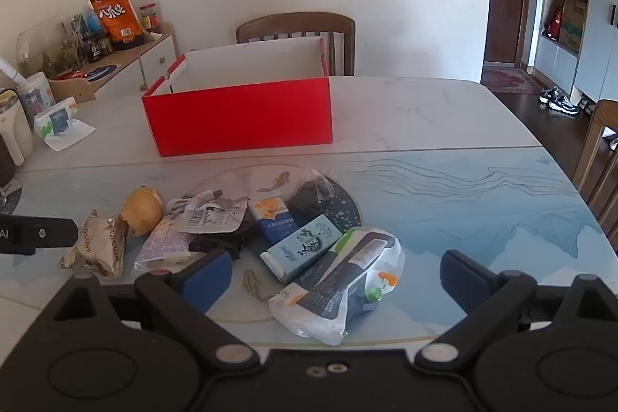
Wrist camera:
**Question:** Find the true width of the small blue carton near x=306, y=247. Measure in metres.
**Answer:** Approx. 0.034 metres.

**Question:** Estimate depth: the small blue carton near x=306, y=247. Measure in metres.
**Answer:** Approx. 0.319 metres.

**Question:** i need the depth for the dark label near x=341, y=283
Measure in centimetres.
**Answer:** Approx. 24.9 centimetres.

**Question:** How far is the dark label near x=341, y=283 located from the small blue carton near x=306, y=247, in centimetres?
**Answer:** Approx. 7.8 centimetres.

